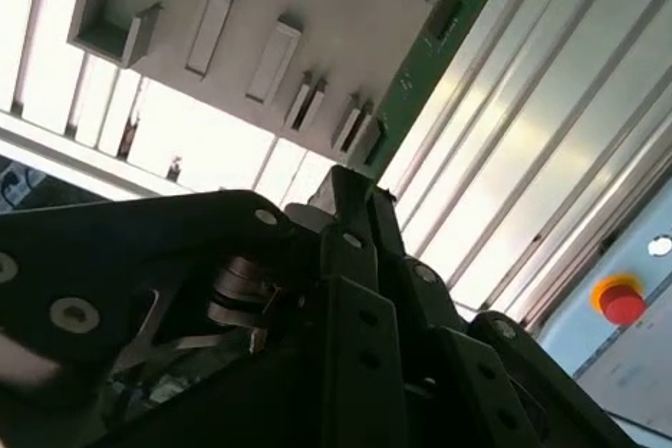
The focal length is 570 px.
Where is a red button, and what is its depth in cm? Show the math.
Position in the image: (622, 302)
Endpoints: (606, 289), (637, 319)
Size in pixels = √((637 - 606)² + (319 - 289)²) = 43 px
True size ≈ 3.0 cm
Distance from the camera = focal length × true size / size in pixels = 570 × 3.0 / 43 = 39.8 cm
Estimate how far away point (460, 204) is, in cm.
43.3
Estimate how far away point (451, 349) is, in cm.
10.0
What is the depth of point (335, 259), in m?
0.113
